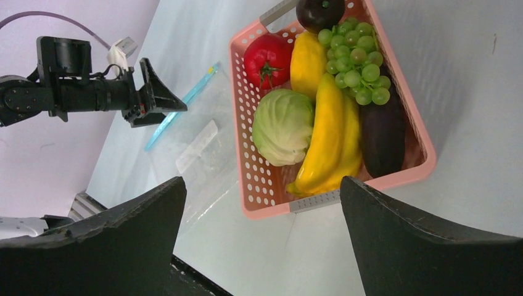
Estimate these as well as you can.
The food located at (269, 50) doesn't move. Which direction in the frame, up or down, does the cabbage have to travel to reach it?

Up.

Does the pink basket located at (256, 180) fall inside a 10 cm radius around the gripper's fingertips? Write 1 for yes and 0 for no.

0

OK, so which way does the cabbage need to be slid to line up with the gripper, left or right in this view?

Left.

